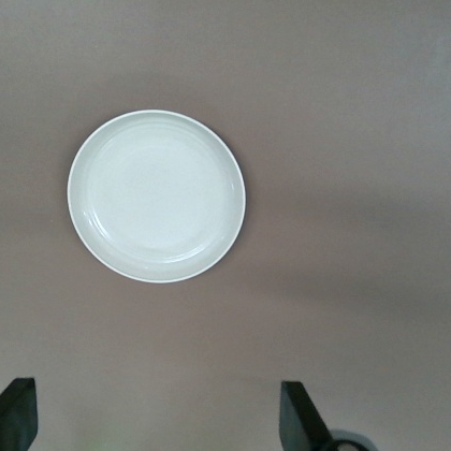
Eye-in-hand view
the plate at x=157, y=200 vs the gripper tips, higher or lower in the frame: higher
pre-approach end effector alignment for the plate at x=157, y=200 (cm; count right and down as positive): -2.4, -6.7
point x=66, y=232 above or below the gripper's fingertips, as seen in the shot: above
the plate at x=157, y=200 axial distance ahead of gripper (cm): 33.1
